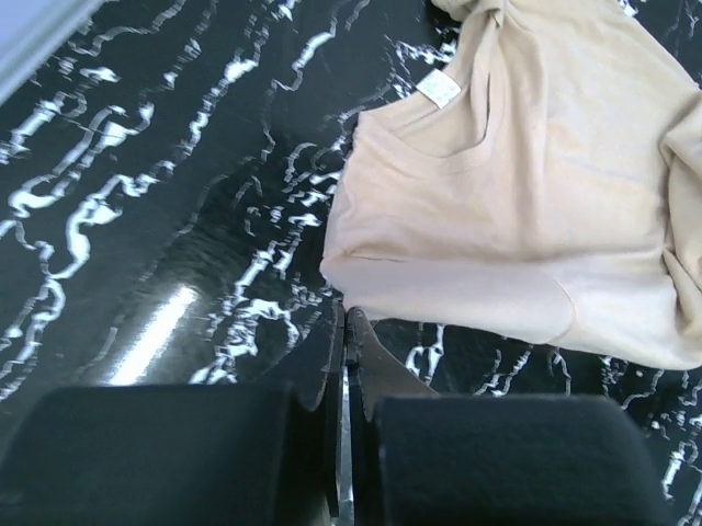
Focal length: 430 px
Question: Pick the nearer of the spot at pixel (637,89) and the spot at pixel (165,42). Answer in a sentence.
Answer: Between the spot at pixel (637,89) and the spot at pixel (165,42), the one more in the foreground is the spot at pixel (165,42).

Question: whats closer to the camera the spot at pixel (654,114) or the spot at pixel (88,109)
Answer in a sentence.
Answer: Comparing the spot at pixel (654,114) with the spot at pixel (88,109), the nearer to the camera is the spot at pixel (88,109).

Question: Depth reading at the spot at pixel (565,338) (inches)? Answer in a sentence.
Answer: The camera is separated from the spot at pixel (565,338) by 13.2 in.

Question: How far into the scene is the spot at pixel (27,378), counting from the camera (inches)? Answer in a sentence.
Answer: The camera is separated from the spot at pixel (27,378) by 11.2 in.

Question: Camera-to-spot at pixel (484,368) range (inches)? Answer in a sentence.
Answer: Looking through the camera, the spot at pixel (484,368) is about 14.1 in away.

